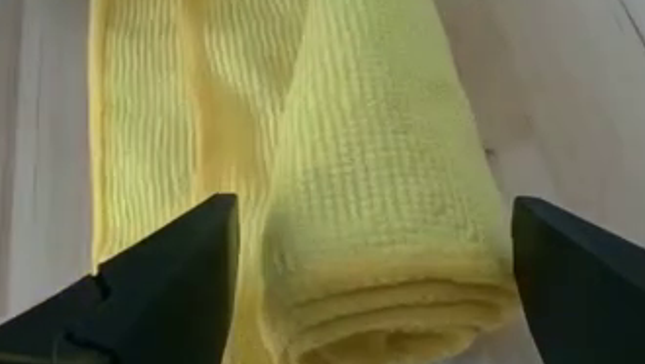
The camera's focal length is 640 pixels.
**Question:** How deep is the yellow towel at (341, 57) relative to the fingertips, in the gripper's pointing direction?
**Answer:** 29 millimeters

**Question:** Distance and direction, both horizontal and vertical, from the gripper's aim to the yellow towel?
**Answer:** 6 millimeters left; 21 millimeters up

